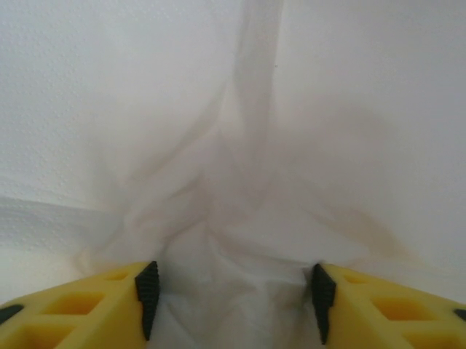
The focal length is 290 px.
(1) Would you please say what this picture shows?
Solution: It shows a wrinkled white sheet of thin, soft-looking material, with two yellow gripper fingers with black tips at the bottom edge.
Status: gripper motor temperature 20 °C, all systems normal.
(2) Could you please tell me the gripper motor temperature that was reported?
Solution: 20 °C
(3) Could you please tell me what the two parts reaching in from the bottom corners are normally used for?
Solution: Gripping and picking things up
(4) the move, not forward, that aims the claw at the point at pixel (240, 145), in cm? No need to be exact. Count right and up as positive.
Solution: [0, 4]
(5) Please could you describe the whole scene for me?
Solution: A creased white sheet of cloth-like or paper-like material fills most of the view, with soft brownish shadows in its folds. Two yellow gripper fingers with dark tips come in from the bottom left and bottom right, with a gap between them.
